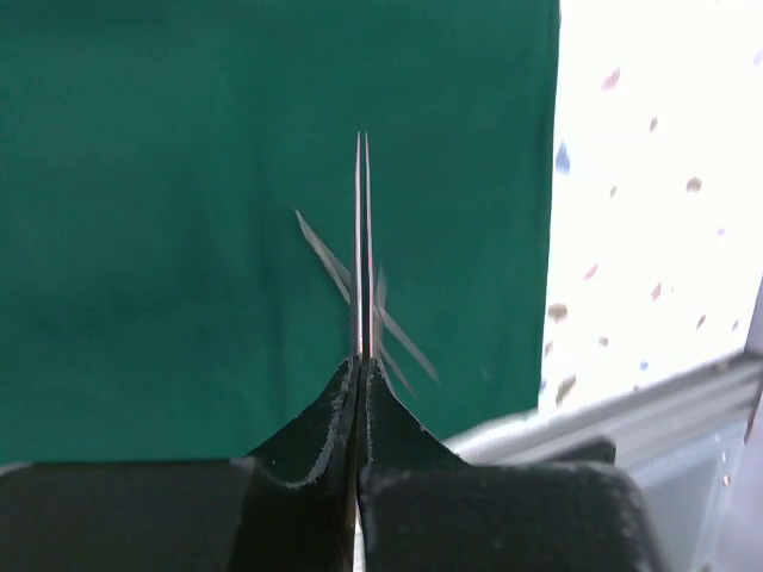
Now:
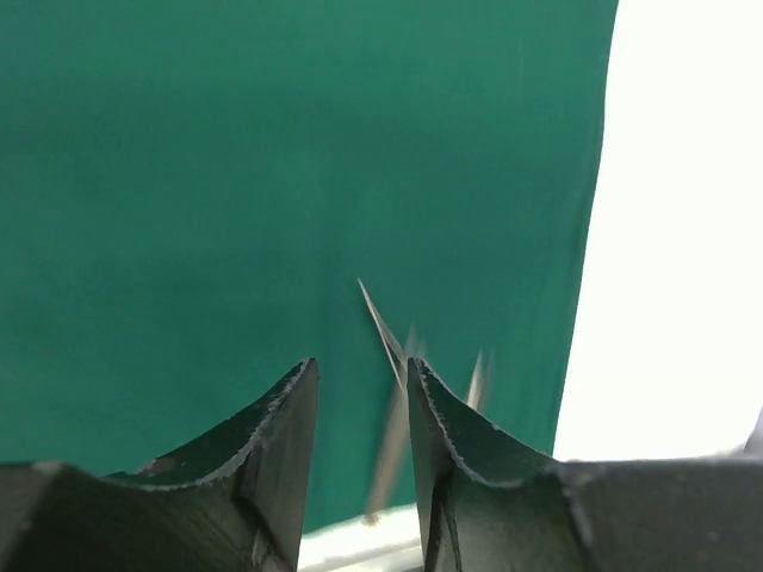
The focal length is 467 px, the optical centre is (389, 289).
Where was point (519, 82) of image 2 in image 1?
out of view
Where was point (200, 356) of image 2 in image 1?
[99, 289]
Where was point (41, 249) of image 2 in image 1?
out of view
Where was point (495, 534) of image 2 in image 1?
on the gripper
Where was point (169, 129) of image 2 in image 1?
out of view
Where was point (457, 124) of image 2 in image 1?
out of view
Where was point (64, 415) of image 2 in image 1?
out of view
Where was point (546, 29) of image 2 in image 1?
out of view
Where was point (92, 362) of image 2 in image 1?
out of view
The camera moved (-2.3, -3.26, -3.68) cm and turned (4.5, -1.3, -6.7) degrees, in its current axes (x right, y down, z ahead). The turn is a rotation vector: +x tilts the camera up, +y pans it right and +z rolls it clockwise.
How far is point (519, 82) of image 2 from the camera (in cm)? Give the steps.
In image 1: out of view, so can't triangulate
Depth: about 25.0 cm
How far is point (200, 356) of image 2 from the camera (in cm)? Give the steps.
In image 1: (99, 289)
Lens distortion: small
Corrected for the turn = (99, 289) rotated by (-4.5, 1.3, 6.7) degrees = (113, 293)
Parallax in x = 113 - 200 = -87 px
Pixels from centre = 113 - 389 = -276 px
Depth = (focal length * move right - pixels from centre * move ahead) / parallax = (467 * (-2.3) - (-276) * (-3.68)) / (-87) = (-1074.1 - 1015.68) / (-87) = -2089.78 / (-87) = 24.0 cm
